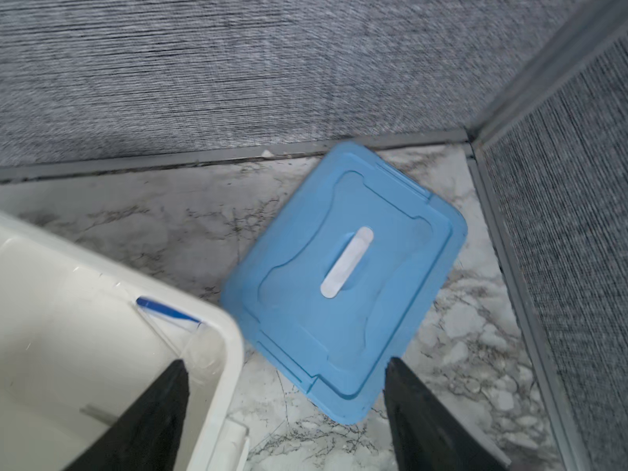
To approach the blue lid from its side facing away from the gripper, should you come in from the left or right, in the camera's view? Right.
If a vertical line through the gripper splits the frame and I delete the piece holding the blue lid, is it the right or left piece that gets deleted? Right.
